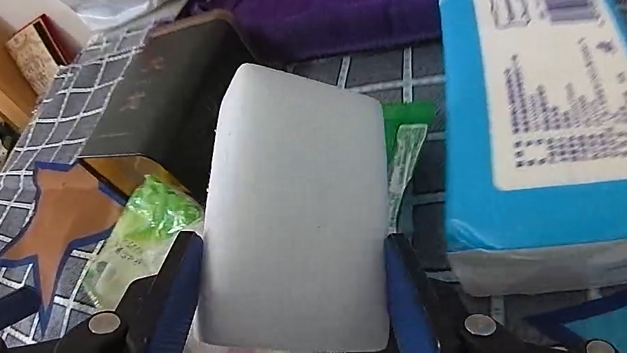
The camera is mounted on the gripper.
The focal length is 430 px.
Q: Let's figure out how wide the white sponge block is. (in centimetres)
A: Approximately 4.9 cm.
